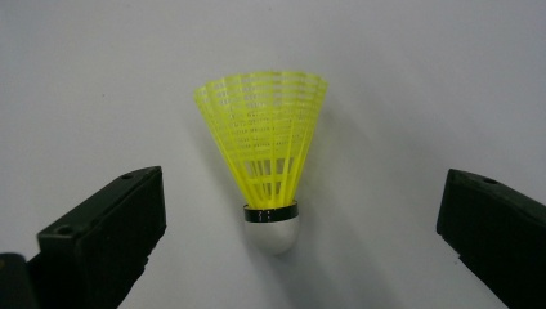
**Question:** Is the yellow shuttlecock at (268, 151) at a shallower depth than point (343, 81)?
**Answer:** yes

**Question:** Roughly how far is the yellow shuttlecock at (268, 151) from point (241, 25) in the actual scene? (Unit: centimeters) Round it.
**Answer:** About 11 centimeters apart.

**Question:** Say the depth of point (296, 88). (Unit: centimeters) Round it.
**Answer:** Around 11 centimeters.

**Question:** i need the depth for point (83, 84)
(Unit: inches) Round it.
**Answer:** Estimated at 7 inches.

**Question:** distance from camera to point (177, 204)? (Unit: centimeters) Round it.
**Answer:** About 15 centimeters from the camera.

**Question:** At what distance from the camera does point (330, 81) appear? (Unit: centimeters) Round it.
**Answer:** Roughly 17 centimeters.

